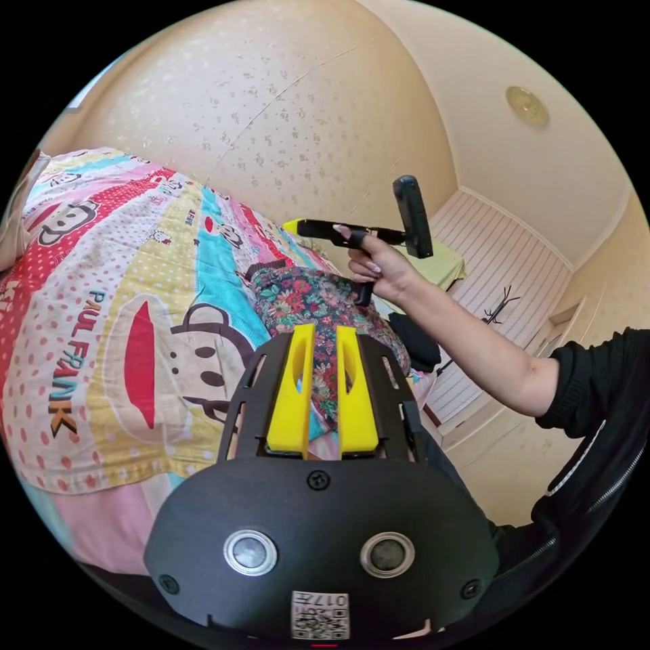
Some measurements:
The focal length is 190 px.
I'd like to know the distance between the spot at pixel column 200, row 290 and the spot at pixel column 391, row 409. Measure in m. 0.35 m
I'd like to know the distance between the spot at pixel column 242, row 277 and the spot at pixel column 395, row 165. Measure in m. 2.30 m
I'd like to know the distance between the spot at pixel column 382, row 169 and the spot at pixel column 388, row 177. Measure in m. 0.14 m
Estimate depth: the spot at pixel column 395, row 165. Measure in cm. 159 cm
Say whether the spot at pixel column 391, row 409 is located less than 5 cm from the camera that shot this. nope
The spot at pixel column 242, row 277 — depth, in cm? 47 cm
